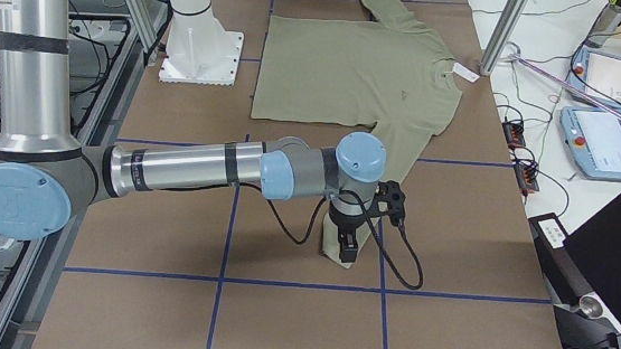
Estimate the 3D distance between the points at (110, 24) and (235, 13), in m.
1.563
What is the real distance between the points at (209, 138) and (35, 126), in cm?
70.7
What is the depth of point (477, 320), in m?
0.965
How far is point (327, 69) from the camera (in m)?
1.450
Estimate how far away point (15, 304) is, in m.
1.730
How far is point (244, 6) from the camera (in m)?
1.661
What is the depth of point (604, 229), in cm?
89.1
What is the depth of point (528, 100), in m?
1.510
